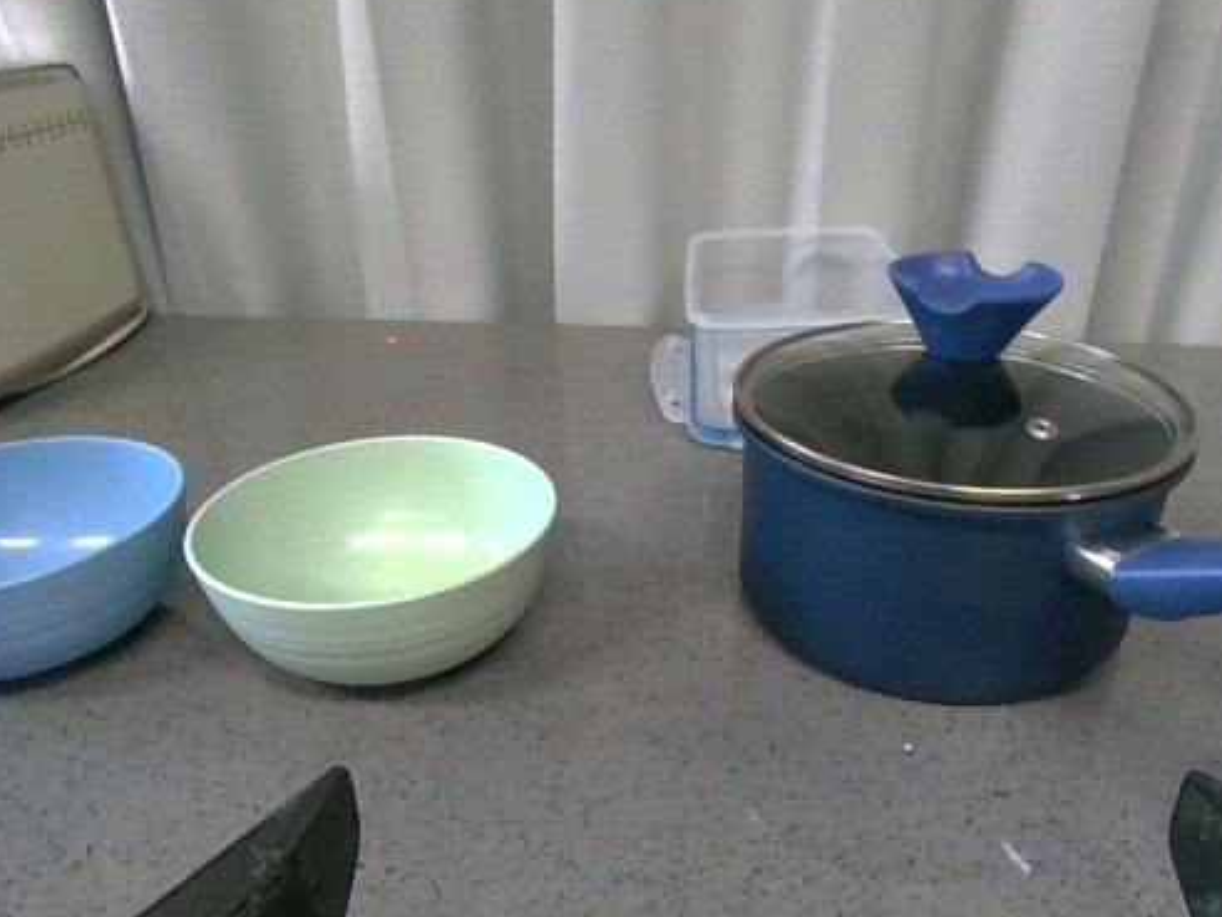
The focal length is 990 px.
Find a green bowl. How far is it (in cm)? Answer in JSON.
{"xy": [368, 562], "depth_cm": 41.7}
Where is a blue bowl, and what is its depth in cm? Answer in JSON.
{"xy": [21, 555], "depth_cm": 41.6}
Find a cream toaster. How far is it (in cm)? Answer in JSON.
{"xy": [3, 274], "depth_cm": 59.0}
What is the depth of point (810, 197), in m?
0.68
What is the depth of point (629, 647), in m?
0.39
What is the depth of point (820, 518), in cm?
33.7
